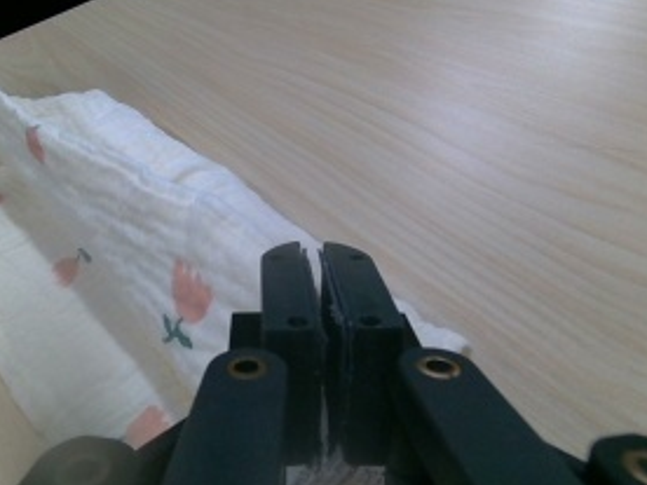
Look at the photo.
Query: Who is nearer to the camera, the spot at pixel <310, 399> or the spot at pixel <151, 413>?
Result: The spot at pixel <310, 399>.
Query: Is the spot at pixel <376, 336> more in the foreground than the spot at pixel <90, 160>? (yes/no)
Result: Yes.
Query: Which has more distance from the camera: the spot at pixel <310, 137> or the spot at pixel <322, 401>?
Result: The spot at pixel <310, 137>.
